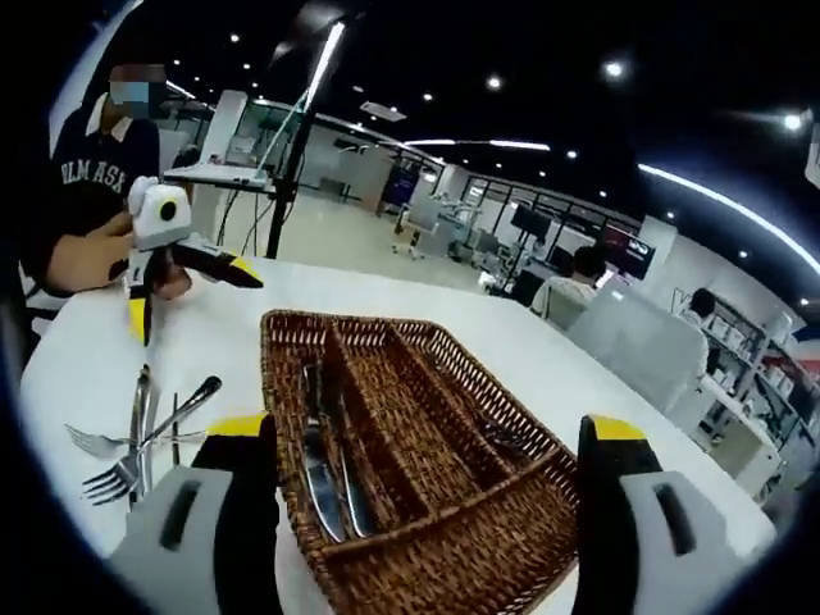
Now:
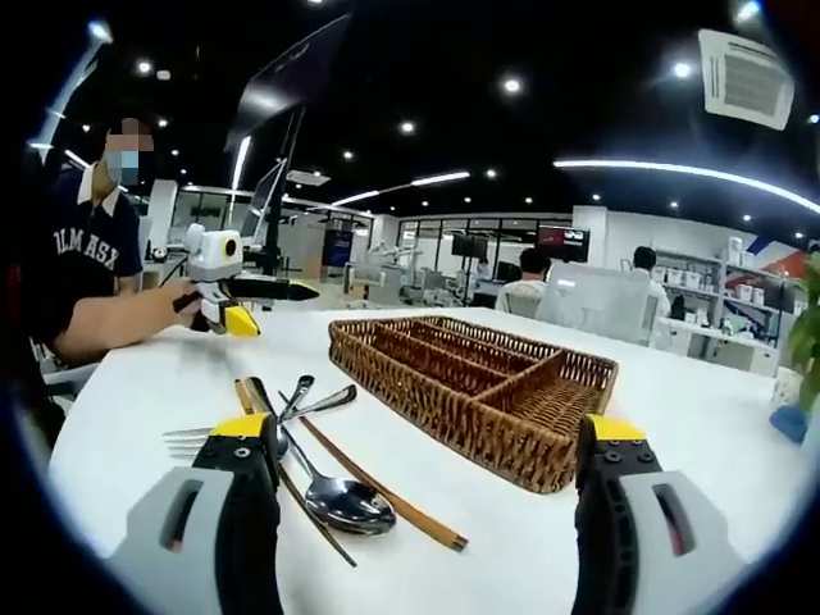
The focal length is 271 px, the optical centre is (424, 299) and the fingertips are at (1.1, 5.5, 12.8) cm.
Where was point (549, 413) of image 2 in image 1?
[478, 551]
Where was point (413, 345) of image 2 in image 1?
[347, 382]
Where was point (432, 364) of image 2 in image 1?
[355, 428]
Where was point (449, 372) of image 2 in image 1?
[366, 458]
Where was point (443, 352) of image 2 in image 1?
[373, 418]
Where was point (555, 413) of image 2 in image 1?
[488, 553]
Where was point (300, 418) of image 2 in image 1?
[173, 445]
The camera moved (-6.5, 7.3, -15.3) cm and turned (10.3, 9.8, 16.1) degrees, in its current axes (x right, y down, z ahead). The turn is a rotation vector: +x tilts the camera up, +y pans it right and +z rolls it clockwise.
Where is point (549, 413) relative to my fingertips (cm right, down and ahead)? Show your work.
Same point in image 1: (478, 551)
Lens distortion: too large to triangulate
Depth ~ 26.0 cm
Right of the camera ~ 13.9 cm
Down from the camera ~ 12.7 cm
From the fingertips = (right, down, depth) - fingertips = (13.9, 12.7, 26.0) - (1.1, 5.5, 12.8) = (12.8, 7.2, 13.2) cm
Between the fingers? no
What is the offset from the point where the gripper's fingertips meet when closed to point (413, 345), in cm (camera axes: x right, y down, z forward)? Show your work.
Same point in image 1: (347, 382)
Lens distortion: small
Without the rotation = (347, 382) rotated by (-10.3, -9.8, -16.1) degrees = (323, 474)
Parallax in y = 474 - 345 = 129 px
Pixels from centre = 474 - 299 = 175 px
Depth = (focal length * move down - pixels from centre * move ahead) / parallax = (271 * 7.3 - 175 * (-15.3)) / 129 = (1978.3 - (-2677.5)) / 129 = 4655.8 / 129 = 36.1 cm
Right of the camera = (x - centre x) * depth / focal length = (413 - 424) * 36.1 / 271 = -1.5 cm
Down from the camera = (y - centre y) * depth / focal length = (345 - 299) * 36.1 / 271 = 6.1 cm
From the fingertips = (right, down, depth) - fingertips = (-1.5, 6.1, 36.1) - (1.1, 5.5, 12.8) = (-2.6, 0.6, 23.3) cm
Between the fingers? no
